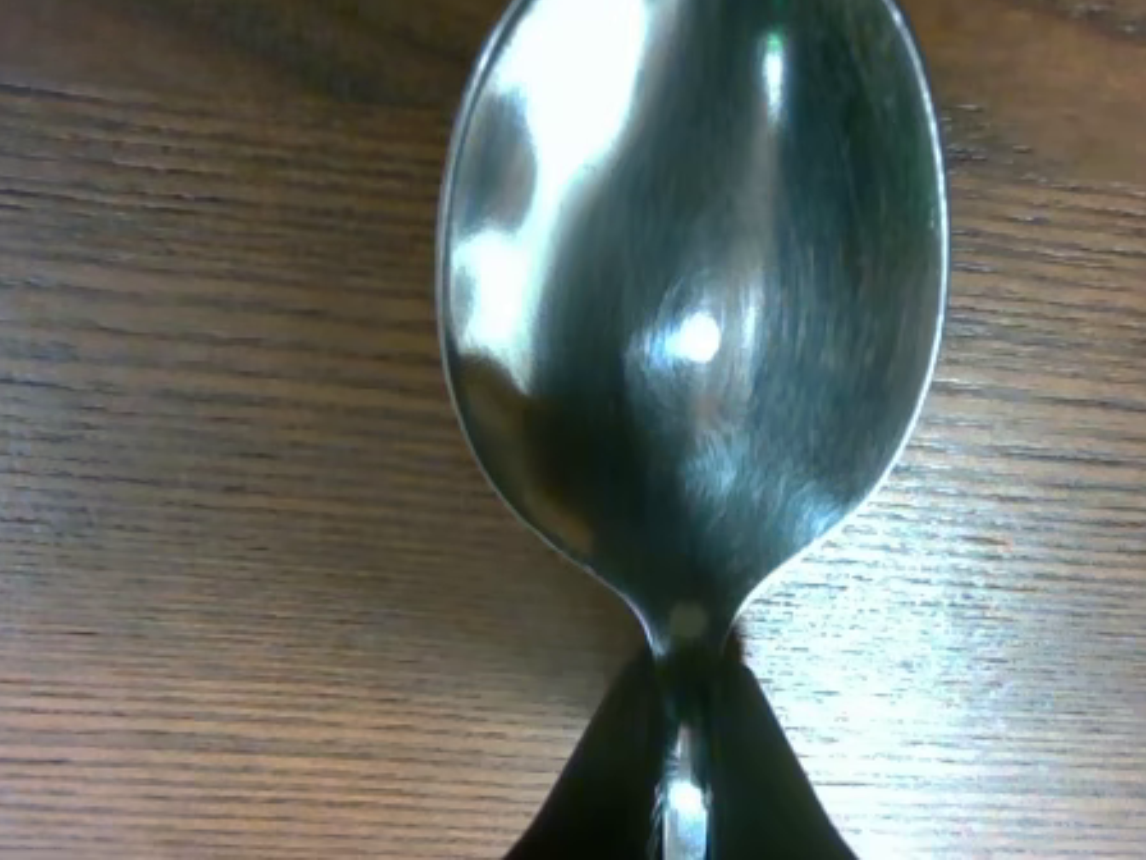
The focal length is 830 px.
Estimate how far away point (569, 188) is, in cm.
7.2
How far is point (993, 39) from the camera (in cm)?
7.1
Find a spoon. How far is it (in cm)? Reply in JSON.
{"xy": [694, 231], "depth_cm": 7.4}
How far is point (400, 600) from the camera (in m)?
0.089
